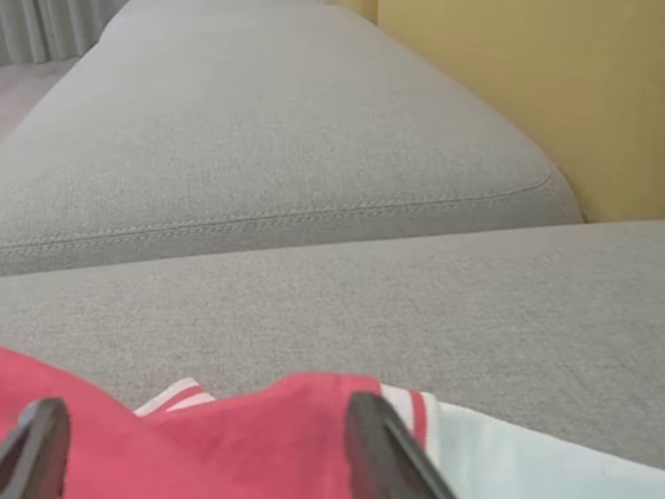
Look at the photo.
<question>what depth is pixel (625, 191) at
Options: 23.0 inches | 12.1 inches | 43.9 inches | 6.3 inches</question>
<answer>23.0 inches</answer>
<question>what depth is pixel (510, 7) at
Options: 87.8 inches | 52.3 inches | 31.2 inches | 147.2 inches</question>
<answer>31.2 inches</answer>
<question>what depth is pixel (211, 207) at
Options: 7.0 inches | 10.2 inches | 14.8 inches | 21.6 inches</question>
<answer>21.6 inches</answer>
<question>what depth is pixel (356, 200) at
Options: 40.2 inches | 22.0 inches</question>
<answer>22.0 inches</answer>
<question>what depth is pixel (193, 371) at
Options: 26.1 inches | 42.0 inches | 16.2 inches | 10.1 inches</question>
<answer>10.1 inches</answer>
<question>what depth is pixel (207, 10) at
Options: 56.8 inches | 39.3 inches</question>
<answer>56.8 inches</answer>
